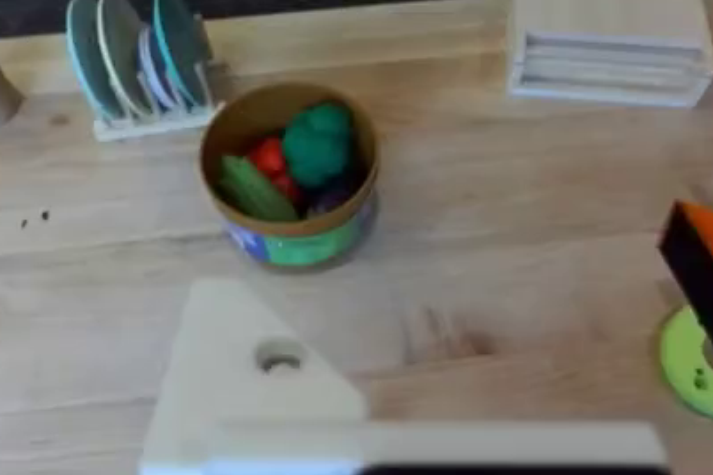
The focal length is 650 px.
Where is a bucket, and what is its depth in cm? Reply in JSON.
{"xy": [309, 243], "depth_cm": 49.1}
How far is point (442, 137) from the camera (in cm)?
62.4
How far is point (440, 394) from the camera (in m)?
0.492
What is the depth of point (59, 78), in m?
0.676
